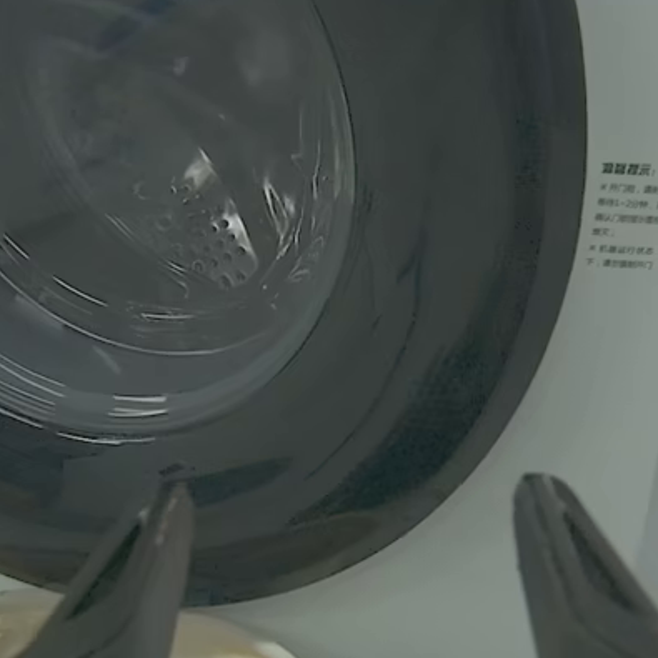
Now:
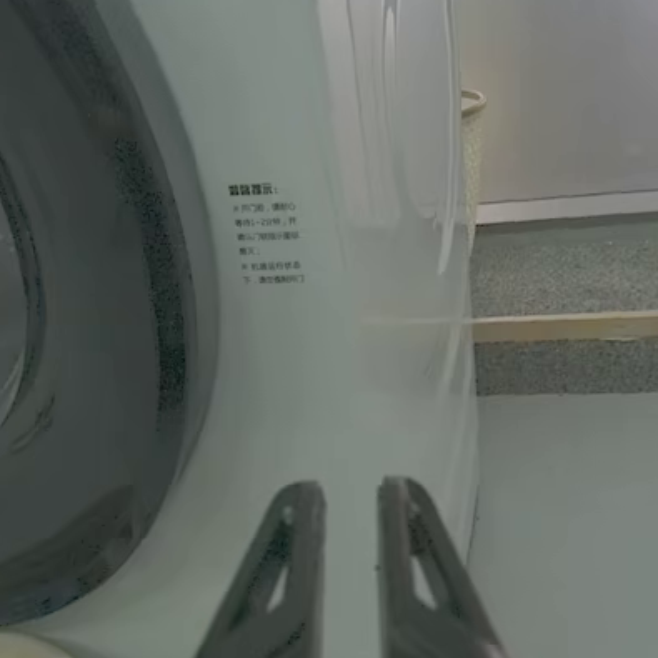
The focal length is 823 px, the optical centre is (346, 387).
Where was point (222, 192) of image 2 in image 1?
[597, 168]
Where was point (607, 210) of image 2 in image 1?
out of view
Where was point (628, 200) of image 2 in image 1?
out of view
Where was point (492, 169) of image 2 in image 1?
hidden
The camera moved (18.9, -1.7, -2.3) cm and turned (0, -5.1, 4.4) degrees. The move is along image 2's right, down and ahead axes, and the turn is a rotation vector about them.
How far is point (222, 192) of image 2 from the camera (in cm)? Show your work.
Match in image 1: (597, 168)
Lens distortion: small
With the camera's turn undone = (597, 168) rotated by (0, 5.1, -4.4) degrees = (661, 139)
Parallax in x = 661 − 222 = 439 px
Pixels from centre = 661 − 346 = 315 px
Depth = (focal length × move right − pixels from centre × move ahead) / parallax = (823 × 18.9 − 315 × (-2.3)) / 439 = (15554.7 − (-724.5)) / 439 = 16279.2 / 439 = 37.1 cm
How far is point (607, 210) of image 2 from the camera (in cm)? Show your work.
Match in image 1: out of view, so can't triangulate
Depth ≈ 131.8 cm
